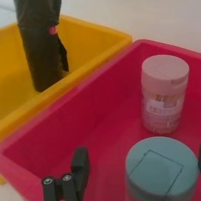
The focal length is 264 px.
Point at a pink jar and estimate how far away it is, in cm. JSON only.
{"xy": [164, 95], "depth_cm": 27.1}
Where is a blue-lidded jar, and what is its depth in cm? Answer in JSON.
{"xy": [159, 165], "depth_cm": 17.5}
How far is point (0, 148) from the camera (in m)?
0.204
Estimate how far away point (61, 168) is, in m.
0.267
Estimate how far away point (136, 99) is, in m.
0.358
